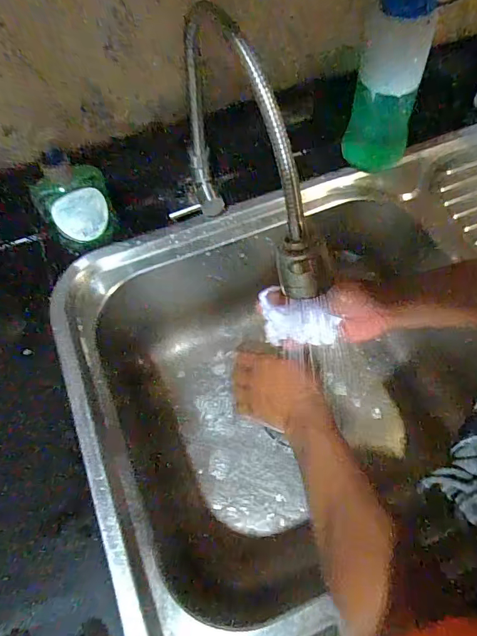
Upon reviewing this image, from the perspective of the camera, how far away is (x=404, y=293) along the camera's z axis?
429 millimetres

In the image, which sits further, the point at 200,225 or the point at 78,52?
the point at 200,225

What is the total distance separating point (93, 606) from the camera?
0.39 meters

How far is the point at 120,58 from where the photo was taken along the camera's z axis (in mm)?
447

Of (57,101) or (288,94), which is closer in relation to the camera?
(57,101)

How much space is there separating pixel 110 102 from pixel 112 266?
0.19 metres

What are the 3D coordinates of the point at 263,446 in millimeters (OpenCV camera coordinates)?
(36, 189, 628)

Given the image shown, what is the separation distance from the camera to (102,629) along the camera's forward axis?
0.37m

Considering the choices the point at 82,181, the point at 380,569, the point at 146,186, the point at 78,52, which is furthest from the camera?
the point at 146,186

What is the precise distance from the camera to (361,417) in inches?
25.47

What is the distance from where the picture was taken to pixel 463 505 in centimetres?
26.1

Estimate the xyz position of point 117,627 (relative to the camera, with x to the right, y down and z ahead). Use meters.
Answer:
(-0.106, 0.271, 0.375)

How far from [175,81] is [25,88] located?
0.16 m

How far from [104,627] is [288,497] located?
28.8cm

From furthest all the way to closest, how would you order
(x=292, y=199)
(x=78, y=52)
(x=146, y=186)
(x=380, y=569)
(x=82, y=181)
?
(x=146, y=186), (x=82, y=181), (x=78, y=52), (x=292, y=199), (x=380, y=569)

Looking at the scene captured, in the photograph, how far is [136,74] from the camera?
46.8cm

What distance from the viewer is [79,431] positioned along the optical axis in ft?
1.45

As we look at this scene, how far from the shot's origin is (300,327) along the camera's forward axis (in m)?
0.48

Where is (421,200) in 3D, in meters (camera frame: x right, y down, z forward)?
(0.254, -0.164, 0.593)

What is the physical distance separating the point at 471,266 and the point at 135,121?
1.318 feet

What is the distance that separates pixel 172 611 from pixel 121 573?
0.186ft

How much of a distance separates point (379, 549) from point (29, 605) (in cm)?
31.4

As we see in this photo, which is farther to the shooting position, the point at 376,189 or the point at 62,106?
the point at 376,189
